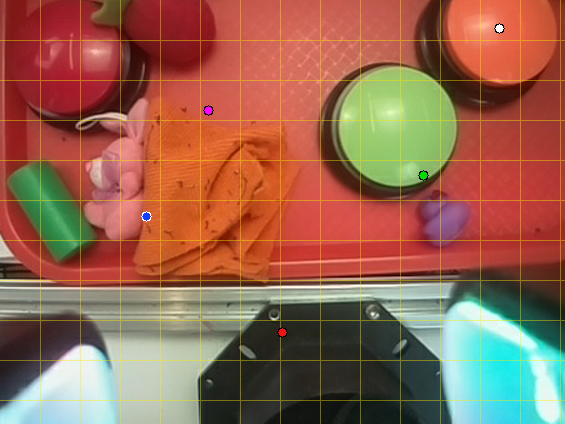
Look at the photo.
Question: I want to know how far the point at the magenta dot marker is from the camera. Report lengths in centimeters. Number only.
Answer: 28.7

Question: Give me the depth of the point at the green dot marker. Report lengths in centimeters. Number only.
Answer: 26.4

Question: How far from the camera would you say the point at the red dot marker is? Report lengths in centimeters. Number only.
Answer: 27.0

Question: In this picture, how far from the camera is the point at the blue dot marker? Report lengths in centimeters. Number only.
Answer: 24.9

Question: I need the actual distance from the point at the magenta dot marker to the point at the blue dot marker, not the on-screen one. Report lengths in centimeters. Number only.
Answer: 8.3

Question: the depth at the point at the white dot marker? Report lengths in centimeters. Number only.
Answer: 26.3

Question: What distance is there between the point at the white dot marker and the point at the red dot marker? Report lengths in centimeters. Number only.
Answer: 23.0

